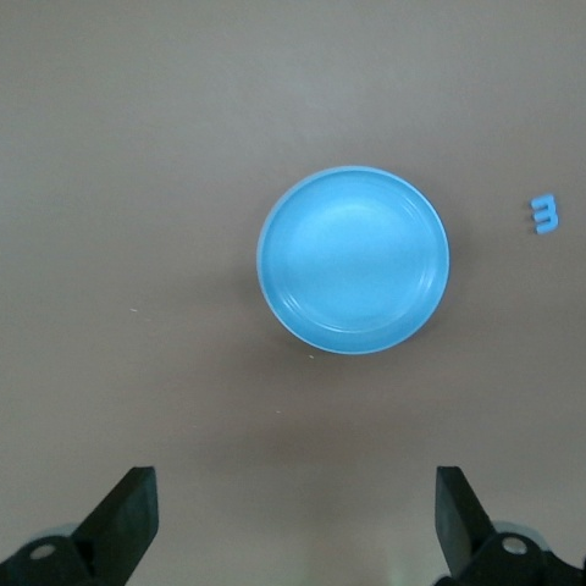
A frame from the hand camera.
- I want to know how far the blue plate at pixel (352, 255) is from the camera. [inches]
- That's 19.9 inches.
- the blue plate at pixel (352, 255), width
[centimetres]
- It measures about 19.6 centimetres.
